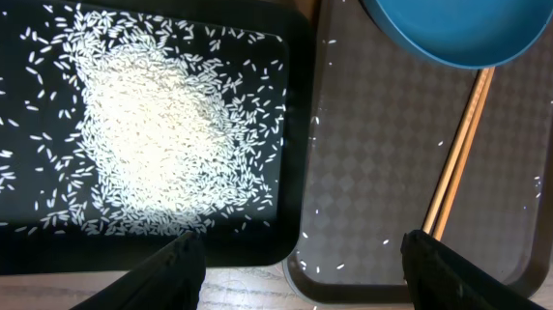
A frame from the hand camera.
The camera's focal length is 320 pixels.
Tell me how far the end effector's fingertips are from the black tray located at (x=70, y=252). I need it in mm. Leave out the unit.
200
